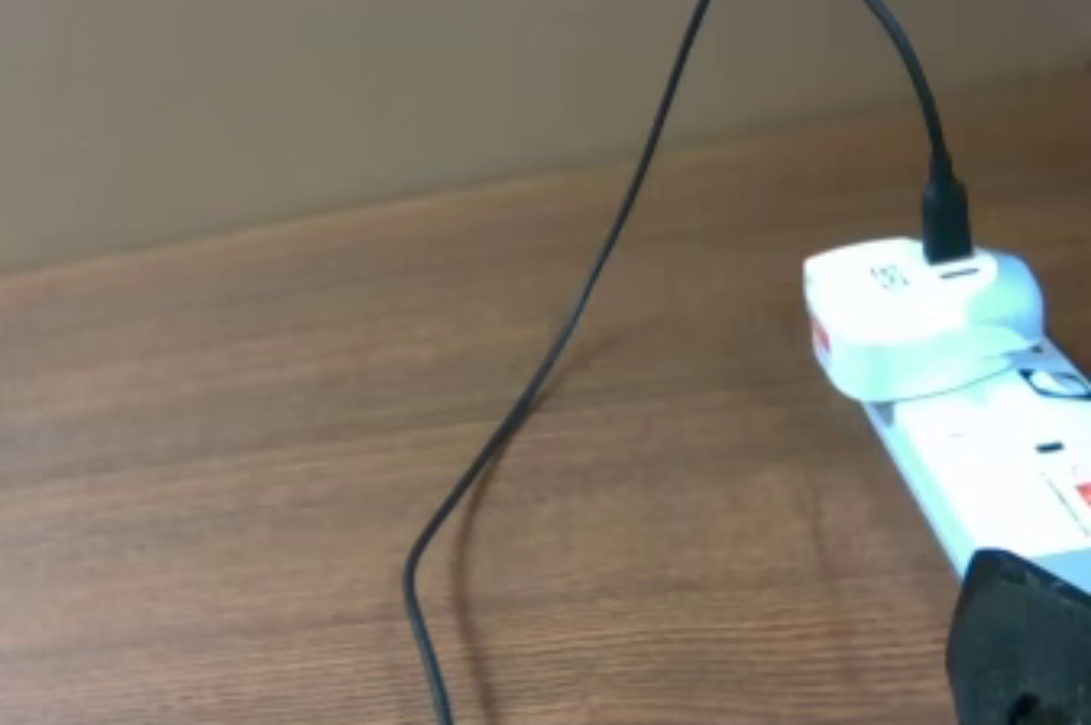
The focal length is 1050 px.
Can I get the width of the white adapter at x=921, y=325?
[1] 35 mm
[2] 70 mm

[2] 70 mm

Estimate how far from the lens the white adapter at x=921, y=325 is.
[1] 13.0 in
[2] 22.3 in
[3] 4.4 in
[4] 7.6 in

[1] 13.0 in

